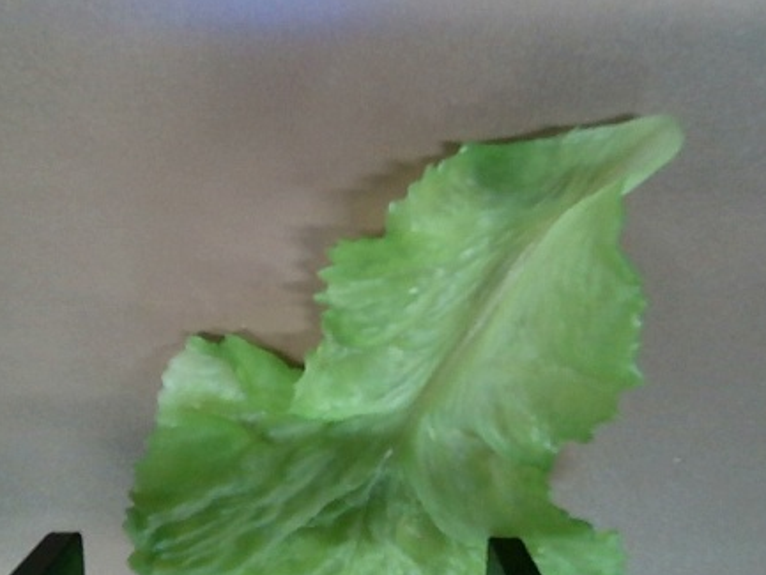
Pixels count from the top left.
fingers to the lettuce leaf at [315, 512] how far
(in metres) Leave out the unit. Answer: 0.018
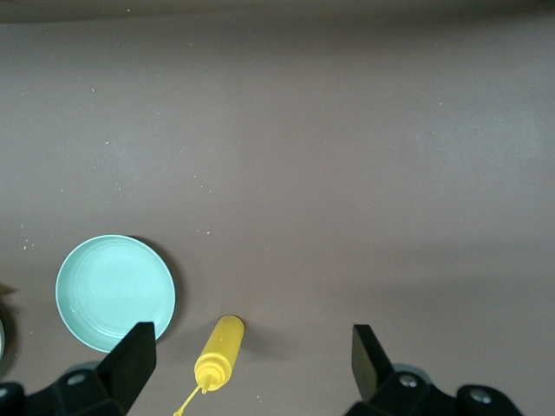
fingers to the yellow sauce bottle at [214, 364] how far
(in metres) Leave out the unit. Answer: 0.301
